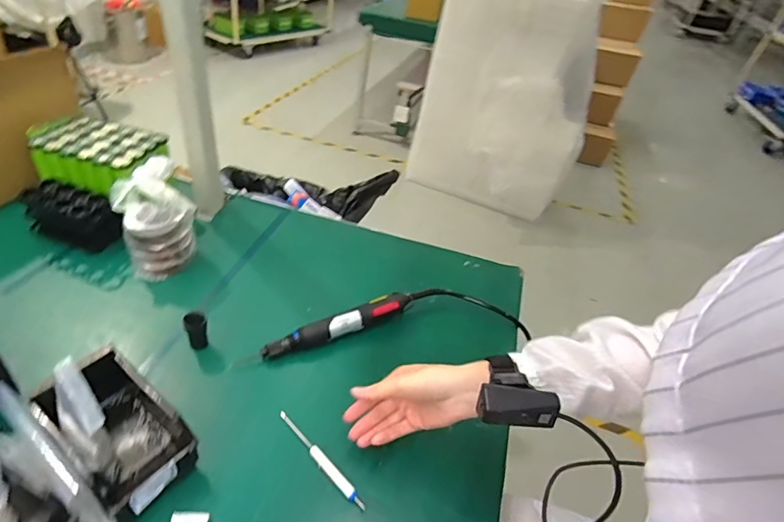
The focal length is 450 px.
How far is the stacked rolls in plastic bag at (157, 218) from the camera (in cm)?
74.7
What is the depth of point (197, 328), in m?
0.621
